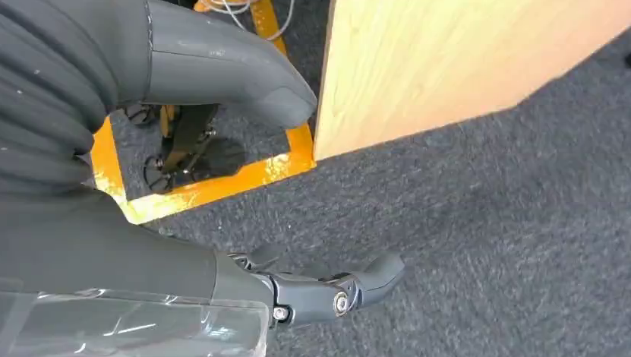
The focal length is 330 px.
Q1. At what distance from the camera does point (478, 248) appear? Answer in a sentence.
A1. Looking through the camera, point (478, 248) is about 76.6 cm away.

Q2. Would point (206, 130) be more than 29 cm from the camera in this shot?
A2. yes

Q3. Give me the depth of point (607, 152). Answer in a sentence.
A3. Measured from the camera, point (607, 152) is 85.6 cm away.

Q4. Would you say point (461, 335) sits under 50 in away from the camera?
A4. yes

